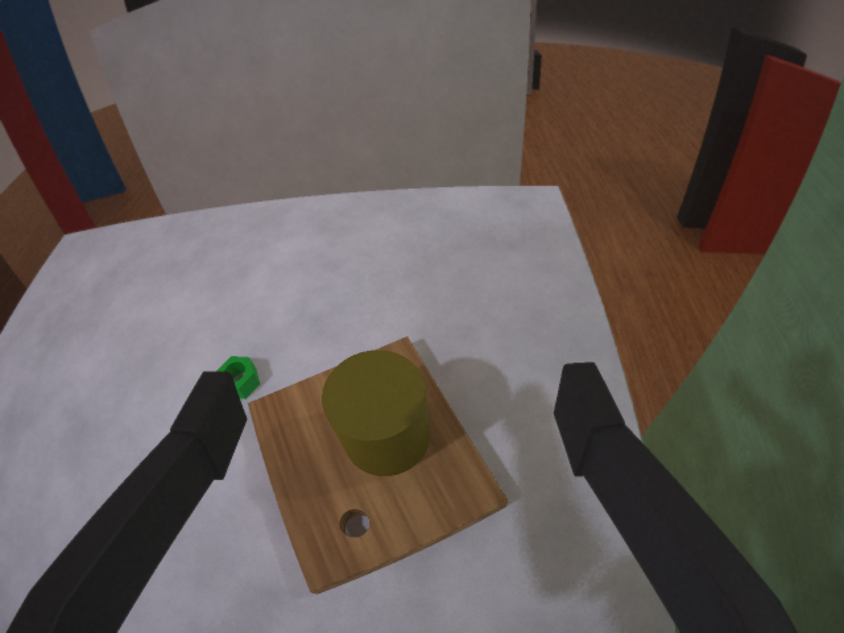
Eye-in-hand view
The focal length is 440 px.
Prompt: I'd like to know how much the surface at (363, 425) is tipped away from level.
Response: 0 degrees

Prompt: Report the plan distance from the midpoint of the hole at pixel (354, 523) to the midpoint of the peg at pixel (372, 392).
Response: 0.054 m

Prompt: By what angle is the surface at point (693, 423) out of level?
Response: 90 degrees

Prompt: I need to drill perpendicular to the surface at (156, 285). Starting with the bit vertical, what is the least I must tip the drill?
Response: 0 degrees

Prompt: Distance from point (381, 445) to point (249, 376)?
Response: 0.125 m

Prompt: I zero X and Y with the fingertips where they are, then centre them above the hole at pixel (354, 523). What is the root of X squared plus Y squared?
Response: 0.036 m

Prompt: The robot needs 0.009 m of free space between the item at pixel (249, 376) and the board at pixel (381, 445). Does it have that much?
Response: Yep

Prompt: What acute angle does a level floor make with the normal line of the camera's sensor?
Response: 50 degrees

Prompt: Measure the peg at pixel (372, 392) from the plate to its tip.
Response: 0.048 m

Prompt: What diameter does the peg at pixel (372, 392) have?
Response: 0.050 m

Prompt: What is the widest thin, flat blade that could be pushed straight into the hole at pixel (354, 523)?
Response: 0.016 m

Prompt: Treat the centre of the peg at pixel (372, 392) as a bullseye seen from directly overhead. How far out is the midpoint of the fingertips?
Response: 0.047 m

